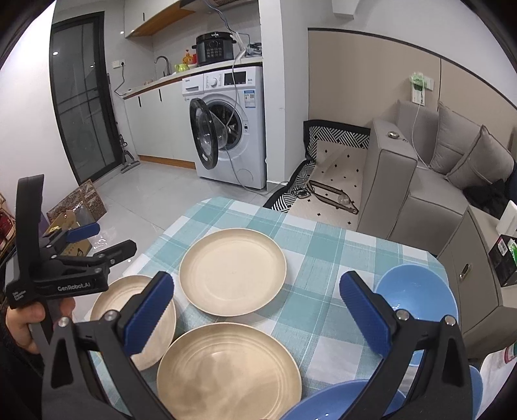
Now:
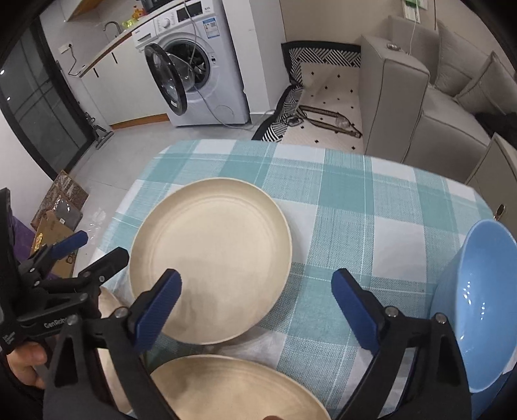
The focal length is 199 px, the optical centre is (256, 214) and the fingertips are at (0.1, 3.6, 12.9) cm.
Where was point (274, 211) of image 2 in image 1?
[279, 253]
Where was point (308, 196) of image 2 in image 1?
[300, 249]
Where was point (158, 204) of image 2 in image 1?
[203, 237]
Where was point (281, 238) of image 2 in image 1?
[281, 269]
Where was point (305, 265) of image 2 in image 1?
[292, 285]
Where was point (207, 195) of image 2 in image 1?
[239, 238]
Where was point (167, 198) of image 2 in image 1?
[211, 235]
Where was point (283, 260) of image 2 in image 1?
[279, 281]
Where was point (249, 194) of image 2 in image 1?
[265, 242]
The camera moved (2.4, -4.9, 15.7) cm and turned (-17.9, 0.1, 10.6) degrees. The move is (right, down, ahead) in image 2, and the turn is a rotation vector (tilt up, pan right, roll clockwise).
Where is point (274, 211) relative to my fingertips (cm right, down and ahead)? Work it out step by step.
In image 1: (279, 253)
Lens distortion: small
Corrected for the turn = (279, 253) rotated by (17.9, -0.1, -10.6) degrees = (279, 186)
Disparity in y = 186 - 211 = -25 px
Pixels from centre = 186 - 214 = -28 px
Depth = (focal length * move down - pixels from centre * move ahead) / disparity = (199 * (-4.9) - (-28) * 15.7) / (-25) = (-975.1 - (-439.6)) / (-25) = -535.5 / (-25) = 21.4 cm
Right of the camera = (x - centre x) * depth / focal length = (274 - 256) * 21.4 / 199 = 1.9 cm
Down from the camera = (y - centre y) * depth / focal length = (211 - 214) * 21.4 / 199 = -0.3 cm
From the fingertips = (right, down, depth) - fingertips = (1.9, -0.3, 21.4) - (0.1, 3.6, 12.9) = (1.8, -3.9, 8.5) cm
Is that point where the fingertips would close? no
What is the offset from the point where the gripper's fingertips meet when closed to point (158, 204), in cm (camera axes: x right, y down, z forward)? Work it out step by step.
In image 1: (203, 237)
Lens distortion: too large to triangulate
Depth: about 25.0 cm
Right of the camera: about -13.5 cm
Down from the camera: about -1.4 cm
From the fingertips = (right, down, depth) - fingertips = (-13.5, -1.4, 25.0) - (0.1, 3.6, 12.9) = (-13.6, -5.0, 12.1) cm
Is that point where the fingertips would close? no
